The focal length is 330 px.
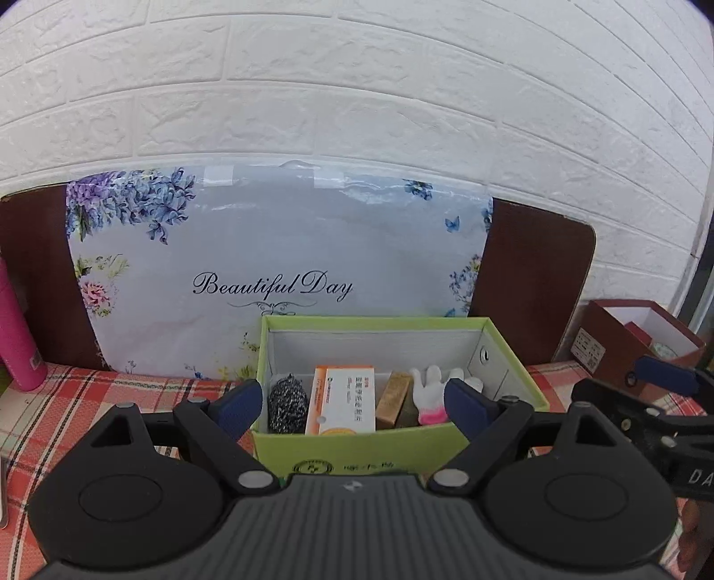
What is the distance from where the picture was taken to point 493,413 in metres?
0.100

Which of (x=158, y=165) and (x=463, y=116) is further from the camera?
(x=463, y=116)

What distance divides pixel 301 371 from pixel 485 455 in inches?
13.77

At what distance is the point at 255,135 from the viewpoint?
285 millimetres

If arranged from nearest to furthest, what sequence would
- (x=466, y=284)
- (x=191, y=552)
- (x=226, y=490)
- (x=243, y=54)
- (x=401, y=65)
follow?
(x=191, y=552) < (x=226, y=490) < (x=243, y=54) < (x=401, y=65) < (x=466, y=284)

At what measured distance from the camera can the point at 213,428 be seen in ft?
0.259

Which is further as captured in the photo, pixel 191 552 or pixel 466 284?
pixel 466 284

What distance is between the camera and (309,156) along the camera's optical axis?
0.305 metres

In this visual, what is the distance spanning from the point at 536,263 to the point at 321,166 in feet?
0.963

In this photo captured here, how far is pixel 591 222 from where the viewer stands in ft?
1.295

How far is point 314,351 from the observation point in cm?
38.6

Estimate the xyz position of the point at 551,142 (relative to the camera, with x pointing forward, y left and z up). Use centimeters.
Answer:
(32.7, -25.0, 20.1)

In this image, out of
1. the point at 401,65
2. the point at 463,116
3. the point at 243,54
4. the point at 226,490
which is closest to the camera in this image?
the point at 226,490

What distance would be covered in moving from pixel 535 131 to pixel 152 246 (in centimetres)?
45.3

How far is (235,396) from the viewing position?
0.112m

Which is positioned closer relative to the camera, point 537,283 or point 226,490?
point 226,490

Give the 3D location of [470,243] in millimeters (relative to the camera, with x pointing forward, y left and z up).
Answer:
(357, -134, 67)

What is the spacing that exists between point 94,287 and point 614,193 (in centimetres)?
72.5

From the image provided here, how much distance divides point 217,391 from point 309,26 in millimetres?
412

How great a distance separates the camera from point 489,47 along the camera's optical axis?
262 mm

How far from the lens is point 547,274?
0.398m

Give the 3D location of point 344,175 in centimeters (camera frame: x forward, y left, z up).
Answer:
(30.5, 0.8, 12.2)

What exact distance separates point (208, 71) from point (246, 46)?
0.044 meters
